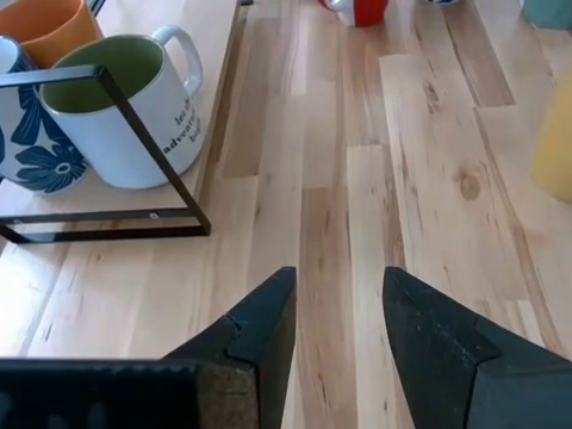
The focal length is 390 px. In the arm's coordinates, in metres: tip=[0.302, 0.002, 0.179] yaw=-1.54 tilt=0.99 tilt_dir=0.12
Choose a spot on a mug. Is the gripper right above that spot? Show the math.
Mug: at (131, 54)
Where the gripper would land: (366, 408)
Error right in the image: about -0.160 m
Error up in the image: about 0.236 m
Image right, in the arm's axes = (cos(yaw), sin(yaw)) = (cos(-1.54), sin(-1.54)) = (0.031, -1.000)
Image up, in the arm's axes = (-sin(yaw), cos(yaw)) = (1.000, 0.031)
Move = error right * image right + error up * image up = -0.160 * (0.031, -1.000) + 0.236 * (1.000, 0.031) = (0.231, 0.167) m
Target = tip + move = (0.302, 0.002) + (0.231, 0.167) = (0.533, 0.169) m
Length of the move = sqrt(0.231^2 + 0.167^2) = 0.285 m
Lined up (within 0.02 m)? 0.285 >= 0.02, so no
